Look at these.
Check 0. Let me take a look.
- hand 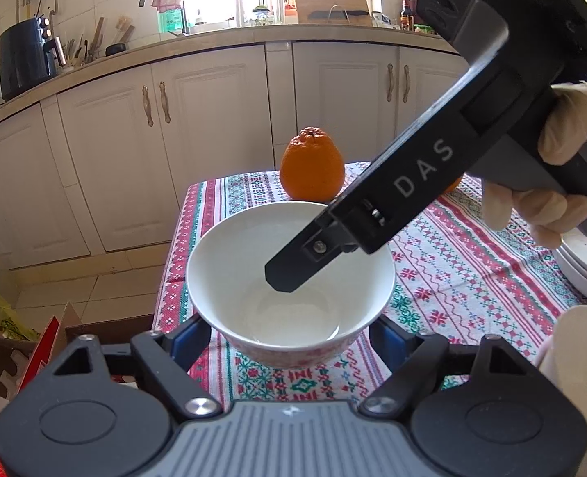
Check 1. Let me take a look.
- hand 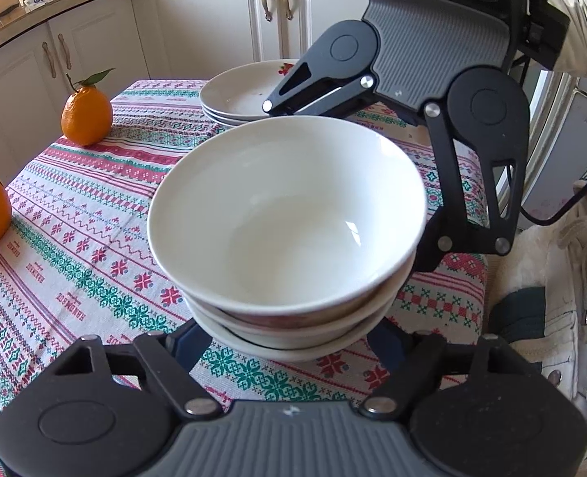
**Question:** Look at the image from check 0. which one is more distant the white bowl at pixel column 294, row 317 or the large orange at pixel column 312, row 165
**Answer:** the large orange

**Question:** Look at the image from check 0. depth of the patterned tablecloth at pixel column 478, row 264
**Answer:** around 26.5 centimetres

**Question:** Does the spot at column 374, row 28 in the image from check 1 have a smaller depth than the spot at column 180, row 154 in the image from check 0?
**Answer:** yes

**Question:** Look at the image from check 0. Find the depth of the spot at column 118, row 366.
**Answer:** around 8.4 centimetres

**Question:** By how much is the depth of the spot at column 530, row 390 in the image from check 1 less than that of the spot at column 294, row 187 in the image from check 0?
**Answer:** 30.3 centimetres

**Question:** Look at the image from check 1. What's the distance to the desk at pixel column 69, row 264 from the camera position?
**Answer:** around 20.9 centimetres

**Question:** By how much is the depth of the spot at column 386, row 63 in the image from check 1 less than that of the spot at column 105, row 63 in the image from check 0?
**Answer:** 56.8 centimetres

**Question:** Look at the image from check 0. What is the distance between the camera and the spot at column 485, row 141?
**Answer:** around 6.9 centimetres

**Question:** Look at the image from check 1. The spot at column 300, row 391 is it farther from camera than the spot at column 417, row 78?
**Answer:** yes

